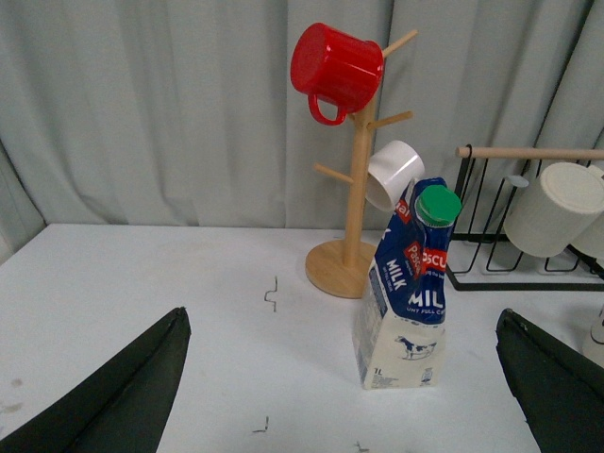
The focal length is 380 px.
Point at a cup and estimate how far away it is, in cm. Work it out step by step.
Pixel: (336, 68)
Edges: (317, 120), (348, 35)
Size in the image = √((348 − 317)² + (120 − 35)²) = 90 px
Real size ≈ 8.3 cm
Distance from the camera = focal length × real size ÷ size in the image = 380 × 8.3 ÷ 90 = 35.0 cm
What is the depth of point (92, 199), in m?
0.608
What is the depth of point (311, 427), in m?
0.340
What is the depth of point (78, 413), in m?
0.064
